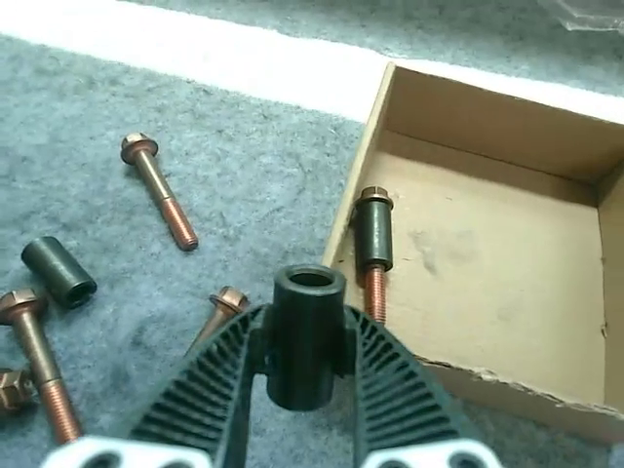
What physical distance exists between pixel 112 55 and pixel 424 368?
297 mm

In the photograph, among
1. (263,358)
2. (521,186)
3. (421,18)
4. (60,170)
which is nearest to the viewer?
(263,358)

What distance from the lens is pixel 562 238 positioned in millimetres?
250

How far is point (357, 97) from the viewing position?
11.59 inches

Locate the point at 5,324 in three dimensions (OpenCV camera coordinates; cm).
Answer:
(-14.3, 4.0, 19.7)

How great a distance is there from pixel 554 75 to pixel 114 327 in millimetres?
332

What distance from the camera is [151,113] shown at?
0.272 meters

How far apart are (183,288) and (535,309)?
0.588ft

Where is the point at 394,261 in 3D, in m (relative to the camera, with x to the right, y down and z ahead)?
(0.038, 0.015, 0.234)

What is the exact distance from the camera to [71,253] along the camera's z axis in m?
0.222

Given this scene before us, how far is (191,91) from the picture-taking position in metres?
0.285

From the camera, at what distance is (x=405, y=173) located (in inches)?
10.41

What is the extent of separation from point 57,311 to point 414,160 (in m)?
0.209

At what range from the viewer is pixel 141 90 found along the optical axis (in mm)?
281

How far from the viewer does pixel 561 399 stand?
160 mm

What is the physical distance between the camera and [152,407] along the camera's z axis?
0.084 metres

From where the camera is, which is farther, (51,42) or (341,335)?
(51,42)

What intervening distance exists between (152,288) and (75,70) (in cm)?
16.7

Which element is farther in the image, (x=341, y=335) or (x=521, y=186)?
(x=521, y=186)

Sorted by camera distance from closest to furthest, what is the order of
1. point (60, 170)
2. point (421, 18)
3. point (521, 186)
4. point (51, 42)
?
point (60, 170), point (521, 186), point (51, 42), point (421, 18)

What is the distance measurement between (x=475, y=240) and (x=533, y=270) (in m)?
0.034

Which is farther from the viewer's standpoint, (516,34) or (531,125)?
(516,34)

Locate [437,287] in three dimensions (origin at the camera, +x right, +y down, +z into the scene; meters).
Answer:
(0.059, 0.027, 0.229)
